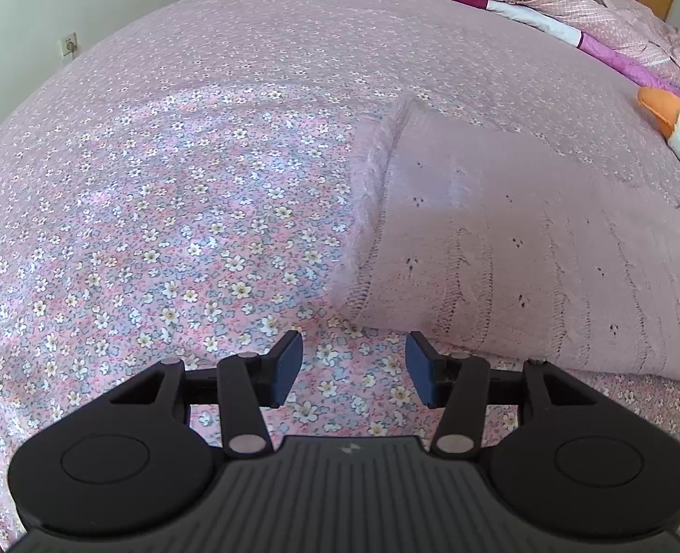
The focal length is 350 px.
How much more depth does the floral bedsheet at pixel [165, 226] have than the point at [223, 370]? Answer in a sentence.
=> In this image, the floral bedsheet at pixel [165, 226] is behind the point at [223, 370] by roughly 5.7 inches.
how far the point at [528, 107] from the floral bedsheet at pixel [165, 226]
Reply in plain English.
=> Straight-line distance, the point at [528, 107] to the floral bedsheet at pixel [165, 226]: 17.9 inches.
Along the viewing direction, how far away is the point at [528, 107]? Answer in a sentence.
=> Judging by eye, the point at [528, 107] is 15.1 inches from the camera.
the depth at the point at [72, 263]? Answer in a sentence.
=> Measured from the camera, the point at [72, 263] is 8.4 inches away.
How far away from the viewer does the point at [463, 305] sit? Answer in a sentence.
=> The point at [463, 305] sits 7.5 inches from the camera.
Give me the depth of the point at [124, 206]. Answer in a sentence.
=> The point at [124, 206] is at a depth of 9.7 inches.
